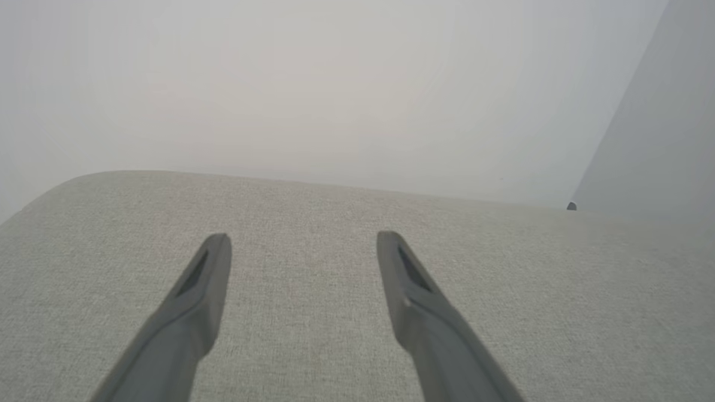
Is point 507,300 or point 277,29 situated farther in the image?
point 277,29

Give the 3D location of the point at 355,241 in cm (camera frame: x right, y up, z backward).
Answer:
(-0.2, -3.9, -36.2)

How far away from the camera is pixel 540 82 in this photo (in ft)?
2.262

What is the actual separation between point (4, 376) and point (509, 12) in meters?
0.758

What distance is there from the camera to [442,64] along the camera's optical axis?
65.2 cm

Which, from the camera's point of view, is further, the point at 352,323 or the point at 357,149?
the point at 357,149

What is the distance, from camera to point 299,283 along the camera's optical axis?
0.302m

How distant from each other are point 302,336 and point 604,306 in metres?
0.262

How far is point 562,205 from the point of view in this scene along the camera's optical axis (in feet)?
2.691

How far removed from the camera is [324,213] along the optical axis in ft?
1.329

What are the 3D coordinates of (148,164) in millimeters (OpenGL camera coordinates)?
(-418, 73, -688)

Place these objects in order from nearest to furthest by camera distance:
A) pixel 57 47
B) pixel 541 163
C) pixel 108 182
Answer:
pixel 108 182, pixel 57 47, pixel 541 163

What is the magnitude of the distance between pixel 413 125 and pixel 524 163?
0.798 ft

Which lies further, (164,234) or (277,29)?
(277,29)

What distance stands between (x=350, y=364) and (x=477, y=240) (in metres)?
0.212

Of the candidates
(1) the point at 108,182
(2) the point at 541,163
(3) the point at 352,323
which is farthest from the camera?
(2) the point at 541,163

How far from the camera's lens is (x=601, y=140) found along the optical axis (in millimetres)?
775

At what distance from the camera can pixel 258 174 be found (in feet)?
2.347

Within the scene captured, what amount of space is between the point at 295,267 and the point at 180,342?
0.253 metres

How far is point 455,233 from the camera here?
409 millimetres

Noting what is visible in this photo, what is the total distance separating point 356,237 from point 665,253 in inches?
14.39

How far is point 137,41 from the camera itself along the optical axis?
1.876ft

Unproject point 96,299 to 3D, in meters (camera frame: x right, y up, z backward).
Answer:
(-0.196, -0.075, -0.256)
